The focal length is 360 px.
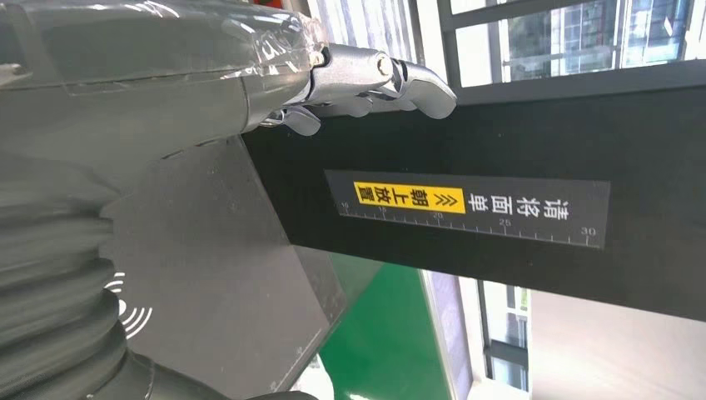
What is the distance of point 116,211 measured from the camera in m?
0.261
